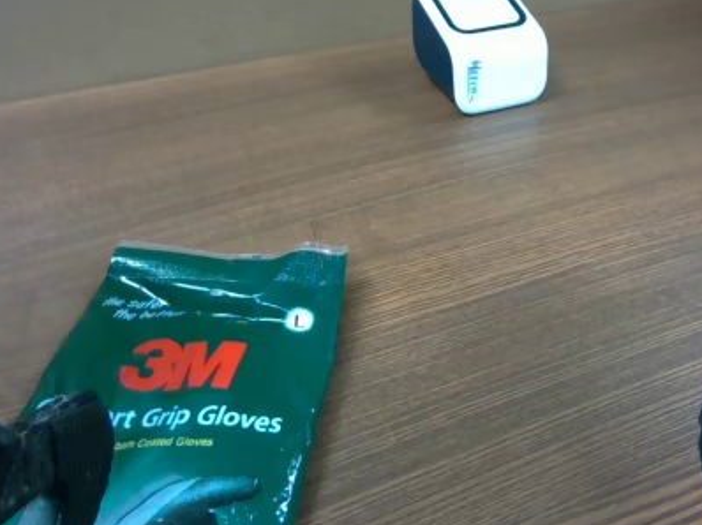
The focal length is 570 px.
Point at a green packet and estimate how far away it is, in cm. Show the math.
Position in the image: (201, 340)
Edges: (38, 386), (325, 389)
Apparent span = sqrt((325 - 38)**2 + (389 - 386)**2) = 287 px
True span ~ 13.6 cm
Distance from the camera = focal length * true span / apparent span = 570 * 13.6 / 287 = 27.0 cm
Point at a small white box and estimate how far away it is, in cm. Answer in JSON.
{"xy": [475, 29], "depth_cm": 46.7}
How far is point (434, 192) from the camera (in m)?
0.400
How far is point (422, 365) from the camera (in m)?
0.286
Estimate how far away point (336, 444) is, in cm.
25.3
